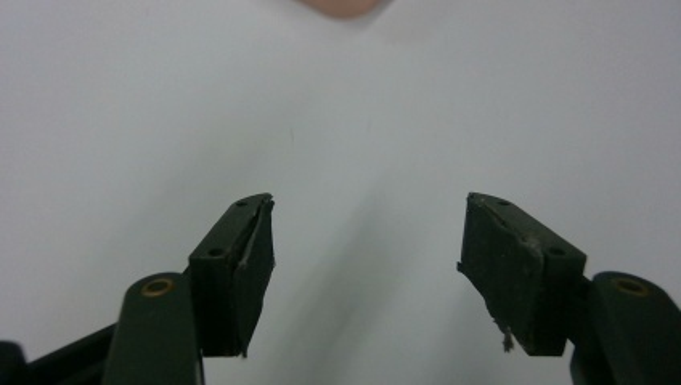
depth of point (154, 151)
A) 0.187 m
B) 0.277 m
C) 0.409 m
D) 0.127 m
Answer: A
What is the true 3D distance from point (199, 182) to point (103, 265)?
A) 0.059 m
B) 0.032 m
Answer: A
How far away from the viewer does point (23, 158) sit?
A) 0.382 m
B) 0.186 m
Answer: B
When you look at this photo, can you tell me which of the two, point (103, 265) or point (511, 82), is positioned farther away from the camera that took it?
A) point (511, 82)
B) point (103, 265)
Answer: A
Does point (199, 182) or point (378, 368) sit farther from the camera?
A) point (199, 182)
B) point (378, 368)
Answer: A
How far is point (511, 82) located from point (23, 158)?
A) 0.145 m
B) 0.276 m
C) 0.077 m
Answer: B
